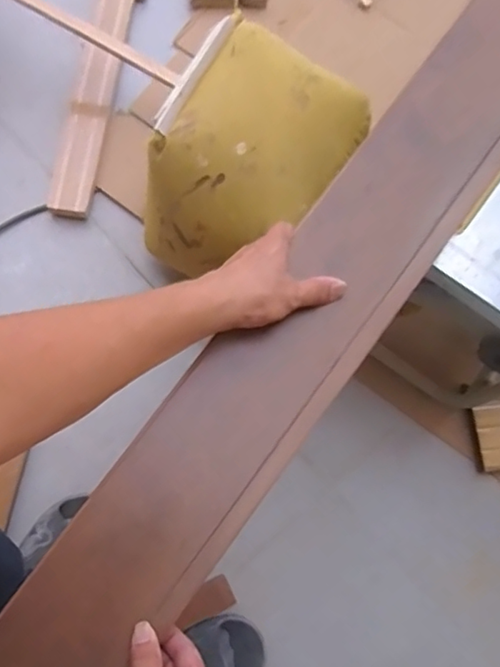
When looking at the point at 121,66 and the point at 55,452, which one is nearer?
the point at 55,452

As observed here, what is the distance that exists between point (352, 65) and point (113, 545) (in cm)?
91.1

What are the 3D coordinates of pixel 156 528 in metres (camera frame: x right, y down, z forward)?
(-0.084, 0.176, 0.483)

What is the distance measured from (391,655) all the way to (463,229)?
0.563 metres

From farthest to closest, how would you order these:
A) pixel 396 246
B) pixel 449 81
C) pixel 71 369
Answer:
1. pixel 449 81
2. pixel 396 246
3. pixel 71 369

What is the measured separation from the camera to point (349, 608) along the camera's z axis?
779 mm

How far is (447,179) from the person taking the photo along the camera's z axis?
63.6cm

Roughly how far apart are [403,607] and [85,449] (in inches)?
19.70

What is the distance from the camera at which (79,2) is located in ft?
3.452

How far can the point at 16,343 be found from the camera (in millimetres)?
349

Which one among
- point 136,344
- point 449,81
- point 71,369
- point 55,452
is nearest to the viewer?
point 71,369

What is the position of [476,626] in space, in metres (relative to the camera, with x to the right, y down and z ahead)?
(0.314, 0.414, 0.796)

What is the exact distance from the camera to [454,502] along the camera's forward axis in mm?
832

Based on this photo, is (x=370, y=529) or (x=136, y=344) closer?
(x=136, y=344)

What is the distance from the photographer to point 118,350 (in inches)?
15.90

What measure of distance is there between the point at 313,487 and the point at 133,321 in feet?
1.666

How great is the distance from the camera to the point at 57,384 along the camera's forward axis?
36.5 centimetres

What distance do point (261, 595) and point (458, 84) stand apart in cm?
66.3

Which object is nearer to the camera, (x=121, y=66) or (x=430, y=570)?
(x=430, y=570)

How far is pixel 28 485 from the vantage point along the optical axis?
2.436 ft

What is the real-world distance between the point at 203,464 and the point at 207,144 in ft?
1.173

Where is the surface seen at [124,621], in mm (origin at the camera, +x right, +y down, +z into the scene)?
(-107, 248, 449)

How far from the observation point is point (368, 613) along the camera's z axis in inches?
30.69
